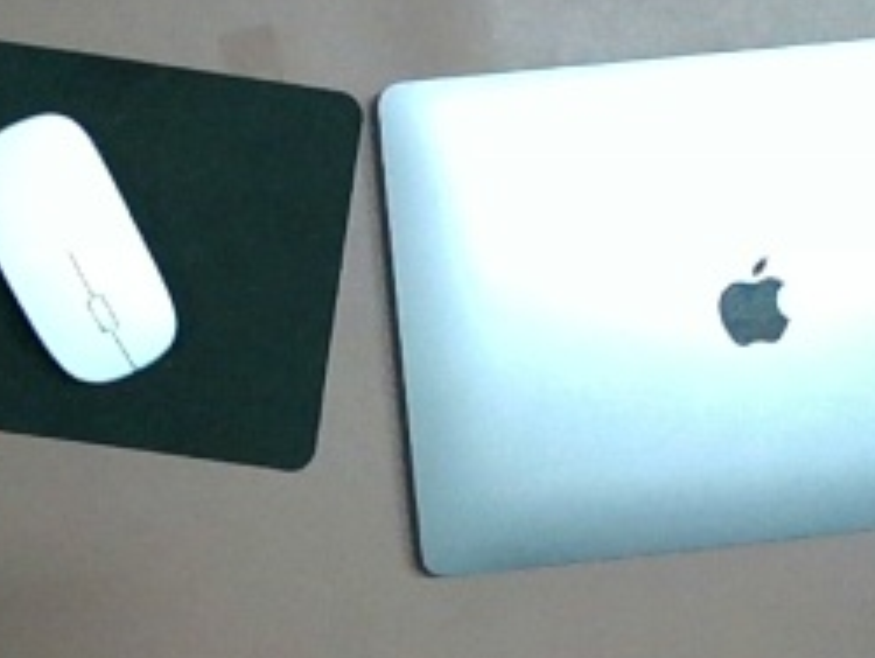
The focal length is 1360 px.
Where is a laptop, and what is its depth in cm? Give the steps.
Location: (754, 292)
Edges: (726, 53), (770, 537)
Apparent size = √((770 - 726)² + (537 - 53)²) = 486 px
Physical size ≈ 21.0 cm
Depth = focal length × physical size / apparent size = 1360 × 21.0 / 486 = 58.8 cm
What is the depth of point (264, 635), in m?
0.60
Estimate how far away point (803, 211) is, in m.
0.58
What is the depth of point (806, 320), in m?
0.59
